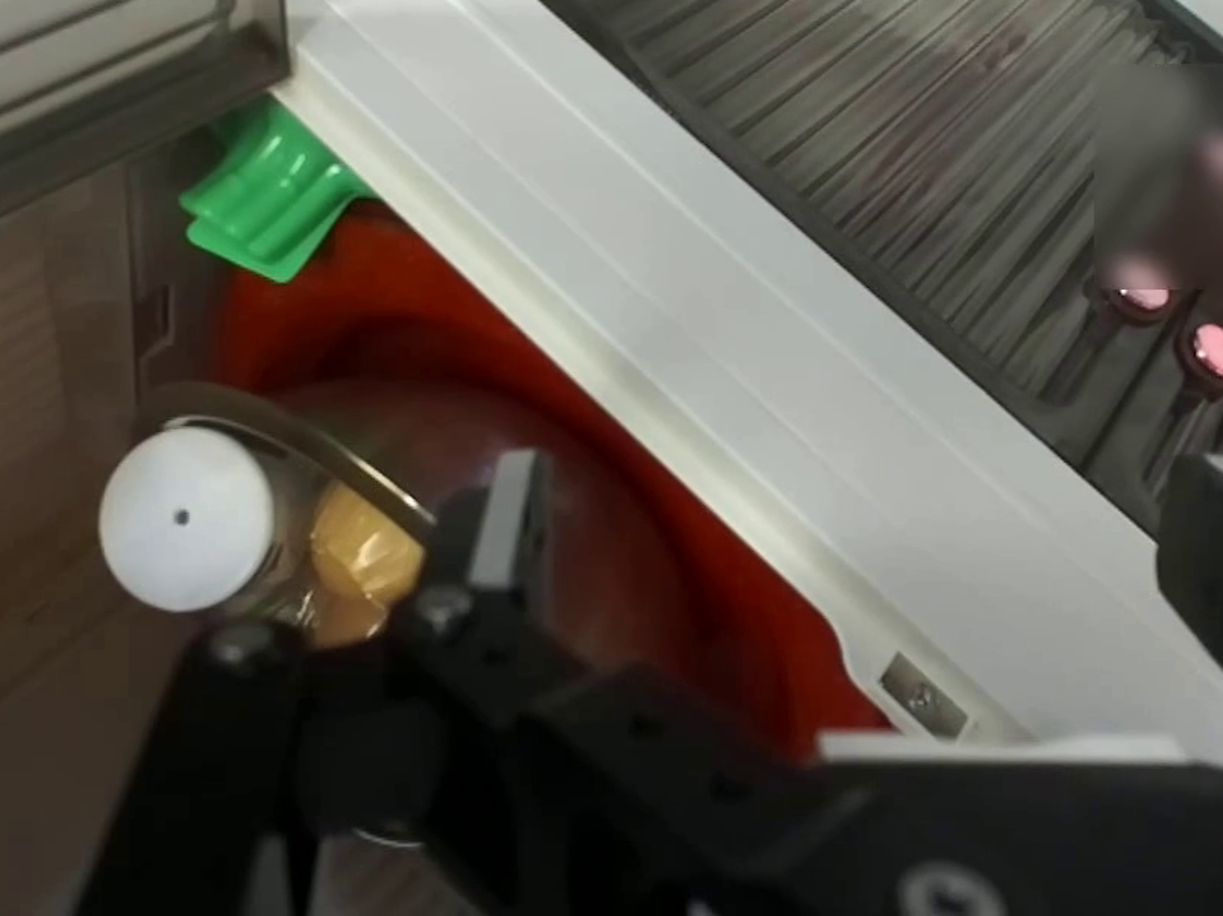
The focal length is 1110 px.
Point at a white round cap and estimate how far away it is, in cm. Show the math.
Position in the image: (190, 496)
Endpoints: (122, 583), (250, 455)
Apparent size = √((250 − 122)² + (583 − 455)²) = 181 px
Physical size ≈ 4.5 cm
Distance from the camera = focal length × physical size ÷ apparent size = 1110 × 4.5 ÷ 181 = 27.6 cm
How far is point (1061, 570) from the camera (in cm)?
23.0
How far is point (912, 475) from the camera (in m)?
0.23
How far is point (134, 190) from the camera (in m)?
0.30
